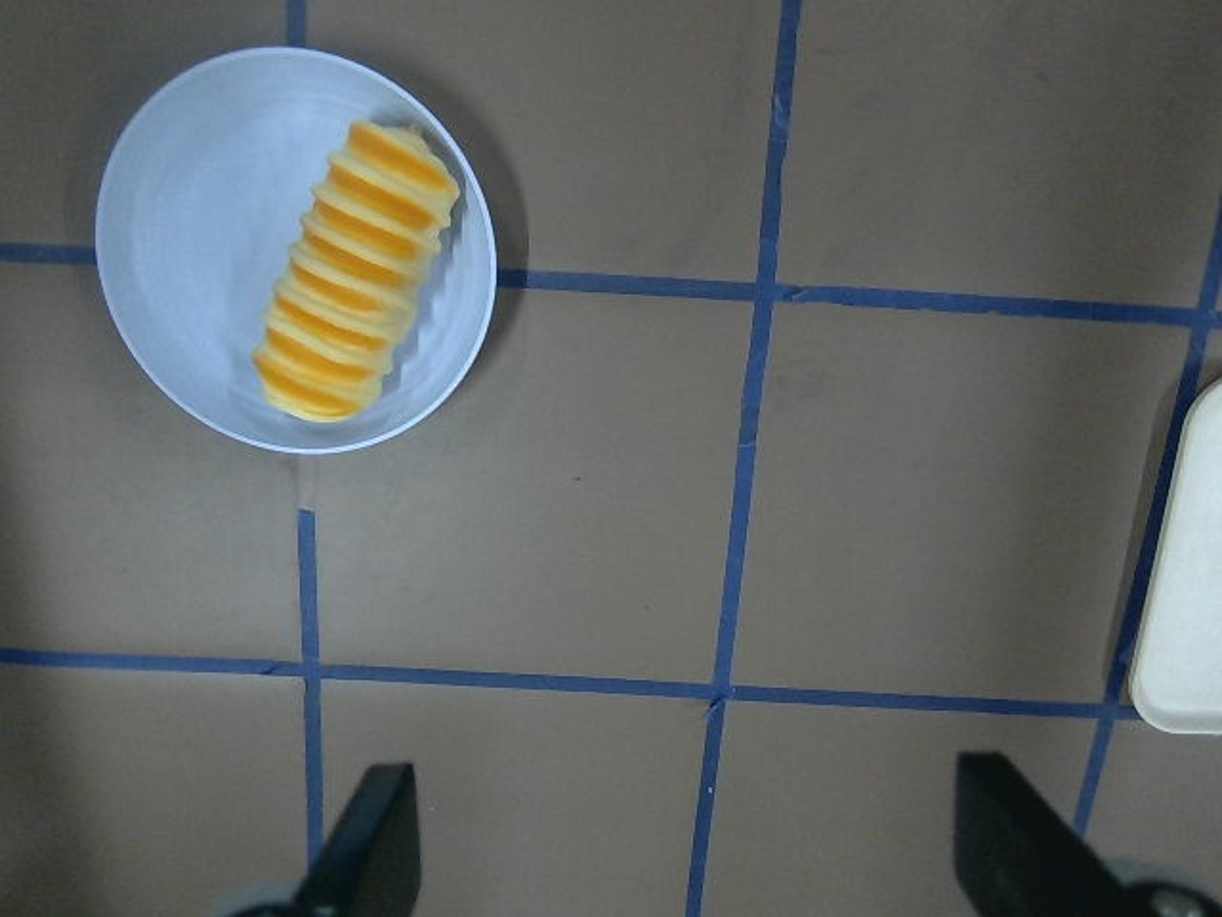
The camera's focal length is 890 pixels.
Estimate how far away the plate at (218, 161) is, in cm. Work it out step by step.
Real size: about 20.0 cm
Edge pixels: (295, 48), (295, 451)
Size in pixels = 451 - 48 = 403 px
Depth = focal length * real size / size in pixels = 890 * 20.0 / 403 = 44.2 cm
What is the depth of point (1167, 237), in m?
0.467
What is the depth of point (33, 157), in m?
0.458
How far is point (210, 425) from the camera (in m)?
0.463
